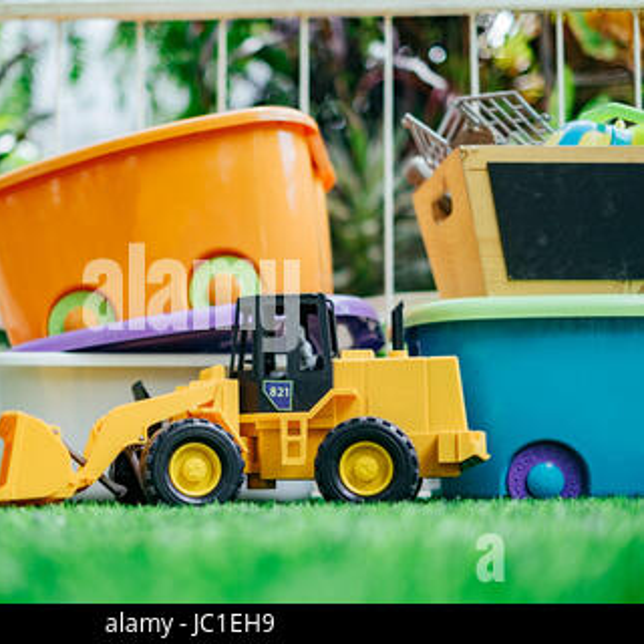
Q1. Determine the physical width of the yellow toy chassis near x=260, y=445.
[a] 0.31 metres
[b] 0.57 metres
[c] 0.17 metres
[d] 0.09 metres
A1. [c] 0.17 metres

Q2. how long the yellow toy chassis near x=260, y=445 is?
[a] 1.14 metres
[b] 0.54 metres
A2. [b] 0.54 metres

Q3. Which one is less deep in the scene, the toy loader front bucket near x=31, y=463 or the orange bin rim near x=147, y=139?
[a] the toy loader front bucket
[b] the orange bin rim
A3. [a] the toy loader front bucket

